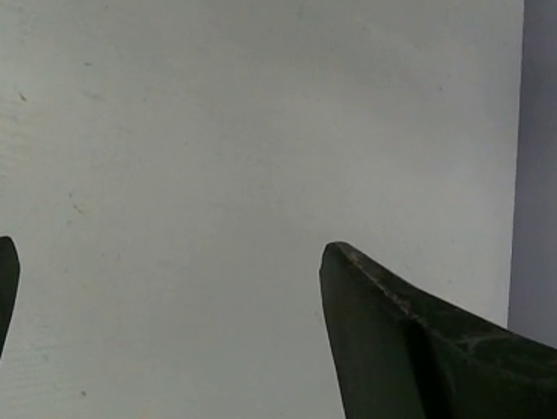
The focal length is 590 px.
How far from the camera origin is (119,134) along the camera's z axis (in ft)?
0.924

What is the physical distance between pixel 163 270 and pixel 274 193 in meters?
0.099

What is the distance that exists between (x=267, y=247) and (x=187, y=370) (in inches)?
3.55

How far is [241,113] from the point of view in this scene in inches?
13.71

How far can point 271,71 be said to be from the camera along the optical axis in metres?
0.368

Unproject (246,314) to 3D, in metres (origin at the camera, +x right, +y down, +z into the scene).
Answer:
(-0.020, 0.063, 0.358)

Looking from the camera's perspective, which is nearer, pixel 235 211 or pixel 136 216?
pixel 136 216

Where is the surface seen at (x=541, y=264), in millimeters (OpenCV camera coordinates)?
(294, 62, 722)

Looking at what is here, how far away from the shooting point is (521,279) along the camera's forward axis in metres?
0.733

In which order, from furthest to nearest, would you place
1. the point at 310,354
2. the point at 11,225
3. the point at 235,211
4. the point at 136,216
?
the point at 310,354, the point at 235,211, the point at 136,216, the point at 11,225

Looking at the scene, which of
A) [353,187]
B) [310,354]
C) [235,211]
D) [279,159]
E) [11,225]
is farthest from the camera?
[353,187]

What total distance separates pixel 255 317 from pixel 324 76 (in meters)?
0.170

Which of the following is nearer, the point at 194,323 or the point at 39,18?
the point at 39,18

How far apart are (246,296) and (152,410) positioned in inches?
3.45

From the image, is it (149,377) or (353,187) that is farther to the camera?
(353,187)

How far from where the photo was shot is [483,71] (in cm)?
61.6

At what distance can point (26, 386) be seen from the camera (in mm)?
248

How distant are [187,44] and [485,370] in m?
0.272

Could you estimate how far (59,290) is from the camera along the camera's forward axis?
259mm

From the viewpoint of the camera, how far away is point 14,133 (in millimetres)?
238

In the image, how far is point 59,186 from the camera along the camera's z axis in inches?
10.11

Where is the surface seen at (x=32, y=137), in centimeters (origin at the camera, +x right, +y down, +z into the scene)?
(-10.7, -3.1, 24.5)

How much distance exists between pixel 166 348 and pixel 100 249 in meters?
0.070
